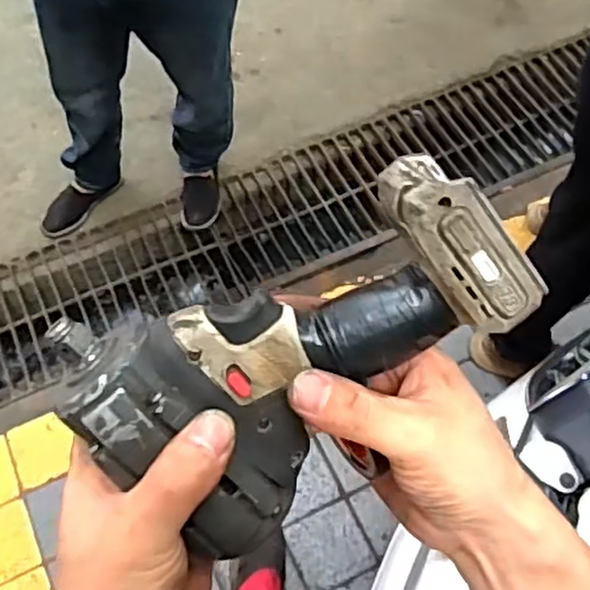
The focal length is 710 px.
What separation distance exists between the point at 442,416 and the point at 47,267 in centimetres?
171.2

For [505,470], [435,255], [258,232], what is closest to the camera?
[435,255]

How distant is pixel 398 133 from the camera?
2060mm

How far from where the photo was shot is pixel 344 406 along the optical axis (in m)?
0.30

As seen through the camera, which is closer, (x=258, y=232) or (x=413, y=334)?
(x=413, y=334)

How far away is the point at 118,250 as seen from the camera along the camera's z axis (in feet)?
6.26

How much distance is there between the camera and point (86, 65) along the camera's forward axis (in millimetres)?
1399

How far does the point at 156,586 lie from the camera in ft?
0.95

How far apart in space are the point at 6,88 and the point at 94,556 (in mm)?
2059

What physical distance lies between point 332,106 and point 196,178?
19.67 inches

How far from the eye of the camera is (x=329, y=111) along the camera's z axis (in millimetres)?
2084

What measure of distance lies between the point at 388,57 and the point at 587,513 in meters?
1.73

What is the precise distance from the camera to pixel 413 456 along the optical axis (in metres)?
0.31

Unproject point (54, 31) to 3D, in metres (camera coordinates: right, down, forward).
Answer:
(-0.452, -0.495, 1.336)

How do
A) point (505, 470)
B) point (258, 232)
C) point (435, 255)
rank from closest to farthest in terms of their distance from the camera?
point (435, 255) < point (505, 470) < point (258, 232)

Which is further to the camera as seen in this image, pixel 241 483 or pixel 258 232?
pixel 258 232

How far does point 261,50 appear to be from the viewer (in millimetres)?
2198

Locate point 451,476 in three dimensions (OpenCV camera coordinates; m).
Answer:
(0.070, 0.081, 0.315)

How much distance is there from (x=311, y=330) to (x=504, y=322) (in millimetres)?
84

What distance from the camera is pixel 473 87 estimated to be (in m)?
2.14

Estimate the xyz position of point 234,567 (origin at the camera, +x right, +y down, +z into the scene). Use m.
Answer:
(-0.121, 0.550, 1.423)

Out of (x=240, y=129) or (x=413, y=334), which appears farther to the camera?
(x=240, y=129)

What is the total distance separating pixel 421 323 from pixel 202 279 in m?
1.64
